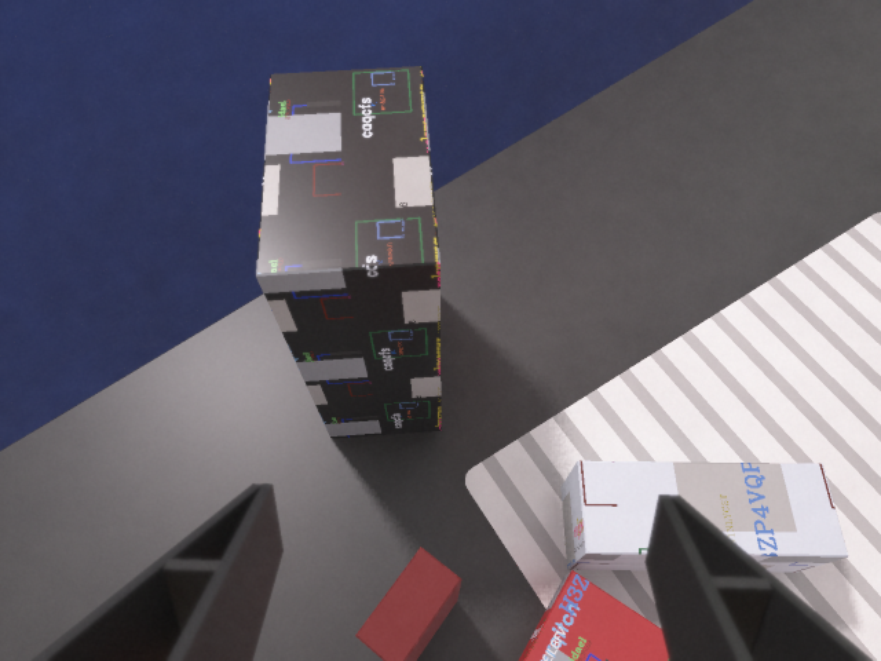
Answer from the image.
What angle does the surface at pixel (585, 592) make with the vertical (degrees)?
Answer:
90°
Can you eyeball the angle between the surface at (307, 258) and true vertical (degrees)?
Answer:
90°
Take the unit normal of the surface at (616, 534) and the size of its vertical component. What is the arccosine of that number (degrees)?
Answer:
0°
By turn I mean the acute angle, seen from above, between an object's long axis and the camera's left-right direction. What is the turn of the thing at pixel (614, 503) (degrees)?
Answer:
1°
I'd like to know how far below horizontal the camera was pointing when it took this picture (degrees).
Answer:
62°
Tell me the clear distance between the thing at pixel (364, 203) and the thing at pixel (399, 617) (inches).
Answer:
3 inches
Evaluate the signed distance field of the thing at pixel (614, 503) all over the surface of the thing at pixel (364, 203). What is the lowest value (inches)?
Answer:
3 inches
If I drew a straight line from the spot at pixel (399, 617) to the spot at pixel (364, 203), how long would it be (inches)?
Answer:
7 inches
